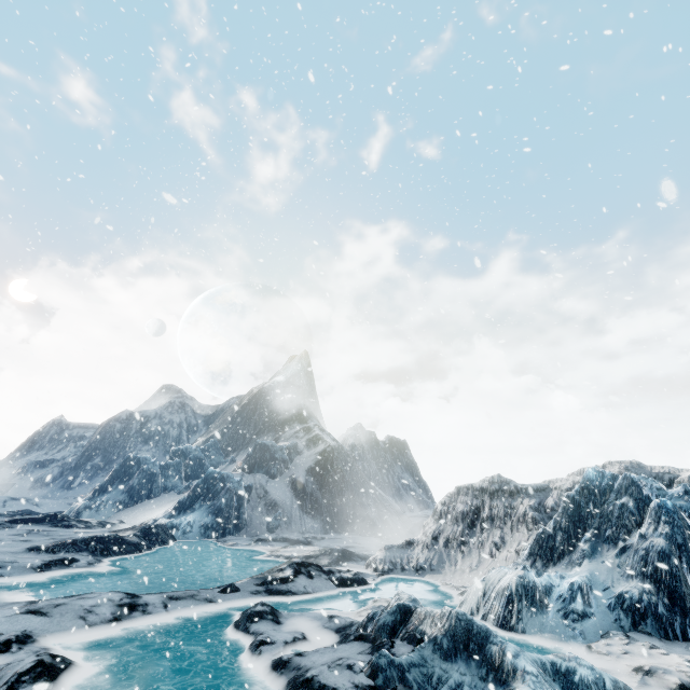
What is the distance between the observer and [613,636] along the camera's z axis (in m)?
9.12

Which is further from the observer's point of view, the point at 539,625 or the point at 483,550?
the point at 483,550

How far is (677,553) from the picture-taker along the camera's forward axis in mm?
11391

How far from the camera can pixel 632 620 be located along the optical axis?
9.95 metres

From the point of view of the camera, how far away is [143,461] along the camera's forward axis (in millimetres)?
43344

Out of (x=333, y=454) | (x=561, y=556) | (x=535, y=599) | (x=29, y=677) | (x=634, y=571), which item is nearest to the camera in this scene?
(x=29, y=677)

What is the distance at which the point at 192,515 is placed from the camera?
3109cm

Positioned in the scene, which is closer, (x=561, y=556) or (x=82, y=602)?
(x=82, y=602)

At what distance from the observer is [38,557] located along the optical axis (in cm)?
1574

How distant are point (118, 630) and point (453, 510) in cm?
1756

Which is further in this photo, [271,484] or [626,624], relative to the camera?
[271,484]

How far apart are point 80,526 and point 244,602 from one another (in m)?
23.6

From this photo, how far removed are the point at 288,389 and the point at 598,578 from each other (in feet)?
193

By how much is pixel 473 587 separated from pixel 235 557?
15685 mm

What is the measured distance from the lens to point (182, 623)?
31.4ft

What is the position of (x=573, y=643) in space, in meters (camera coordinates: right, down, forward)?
(6.06, 7.93, 9.17)

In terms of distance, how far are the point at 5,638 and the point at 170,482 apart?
1620 inches

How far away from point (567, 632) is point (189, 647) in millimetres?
10102

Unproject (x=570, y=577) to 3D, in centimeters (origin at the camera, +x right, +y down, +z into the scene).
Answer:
(777, 799, 1187)

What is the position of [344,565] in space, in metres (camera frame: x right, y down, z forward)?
(-0.03, 12.29, 19.23)

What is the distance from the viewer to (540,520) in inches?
692

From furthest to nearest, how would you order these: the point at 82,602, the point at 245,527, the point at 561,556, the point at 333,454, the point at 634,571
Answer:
1. the point at 333,454
2. the point at 245,527
3. the point at 561,556
4. the point at 634,571
5. the point at 82,602

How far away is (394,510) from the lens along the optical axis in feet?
155
